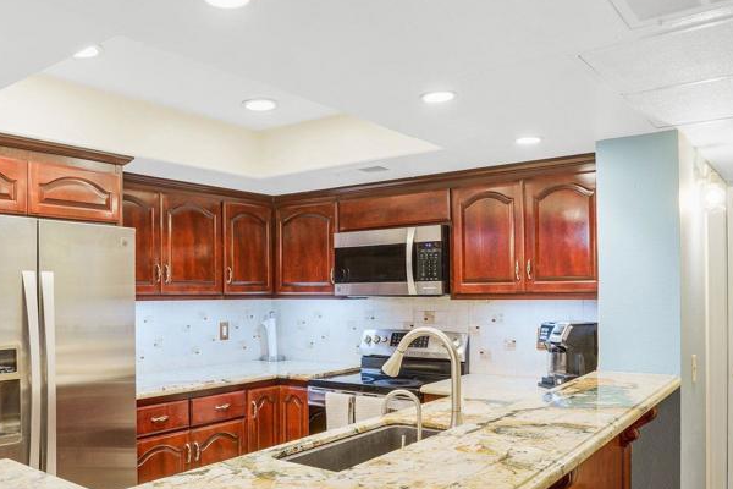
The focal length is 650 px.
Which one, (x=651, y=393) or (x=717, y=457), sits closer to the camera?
(x=651, y=393)

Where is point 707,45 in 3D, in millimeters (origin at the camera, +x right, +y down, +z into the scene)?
(923, -534, 1948)

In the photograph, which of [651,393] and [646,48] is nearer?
[646,48]

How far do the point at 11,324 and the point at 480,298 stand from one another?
2.69m

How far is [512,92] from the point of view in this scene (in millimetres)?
2355

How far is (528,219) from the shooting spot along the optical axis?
371 centimetres

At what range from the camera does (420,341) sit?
4.28 m

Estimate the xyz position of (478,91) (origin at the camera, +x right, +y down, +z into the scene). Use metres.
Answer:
(0.37, -0.51, 2.33)

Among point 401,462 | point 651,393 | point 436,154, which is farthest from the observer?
point 436,154

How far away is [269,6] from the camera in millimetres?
1565

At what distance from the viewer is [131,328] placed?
9.81 ft

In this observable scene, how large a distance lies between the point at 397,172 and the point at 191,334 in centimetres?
177

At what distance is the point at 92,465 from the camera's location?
275 cm

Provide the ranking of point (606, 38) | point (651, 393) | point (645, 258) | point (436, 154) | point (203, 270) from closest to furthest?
point (606, 38) < point (651, 393) < point (645, 258) < point (436, 154) < point (203, 270)

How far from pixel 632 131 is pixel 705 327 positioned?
1165 mm

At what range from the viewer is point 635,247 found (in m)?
2.97

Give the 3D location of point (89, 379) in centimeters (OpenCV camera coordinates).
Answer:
(-124, 60, 277)

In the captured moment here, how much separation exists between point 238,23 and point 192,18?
4.5 inches

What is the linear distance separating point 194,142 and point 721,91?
252 centimetres

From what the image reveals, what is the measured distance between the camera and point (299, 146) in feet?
13.0

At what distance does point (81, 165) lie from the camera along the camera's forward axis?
9.75 feet

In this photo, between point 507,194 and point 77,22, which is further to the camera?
point 507,194

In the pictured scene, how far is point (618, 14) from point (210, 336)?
11.4 ft
